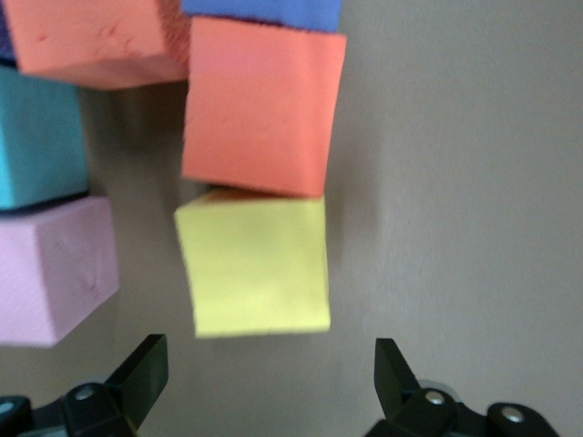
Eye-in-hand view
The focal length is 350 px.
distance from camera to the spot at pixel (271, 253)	15 centimetres
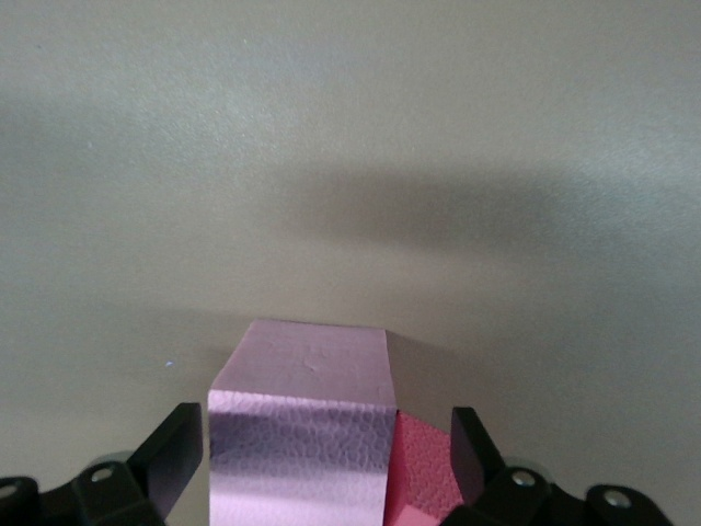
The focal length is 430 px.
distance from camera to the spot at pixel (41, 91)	17 centimetres
